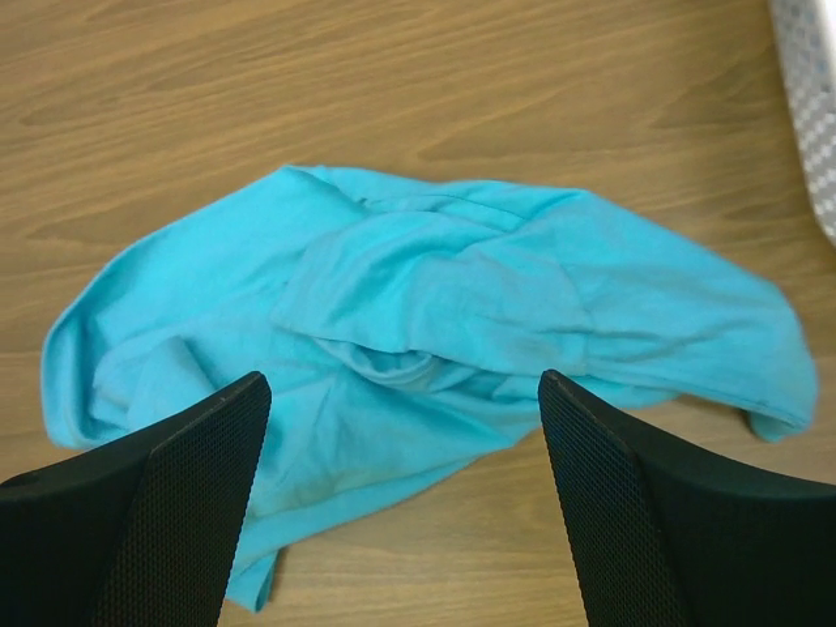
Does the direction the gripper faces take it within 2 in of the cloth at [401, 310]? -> no
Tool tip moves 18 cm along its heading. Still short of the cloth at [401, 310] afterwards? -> no
